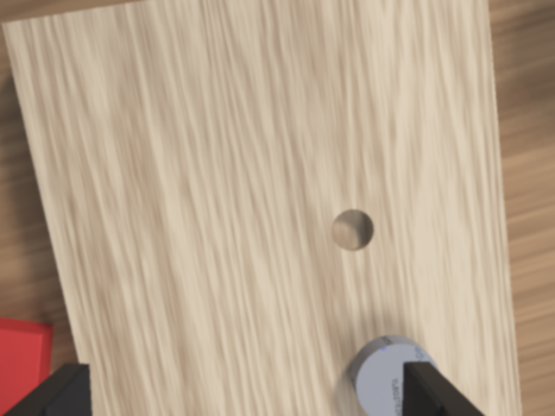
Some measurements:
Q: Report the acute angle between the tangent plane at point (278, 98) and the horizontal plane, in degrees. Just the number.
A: 0
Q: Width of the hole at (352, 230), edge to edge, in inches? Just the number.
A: 0.6
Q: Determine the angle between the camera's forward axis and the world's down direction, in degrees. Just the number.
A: 6
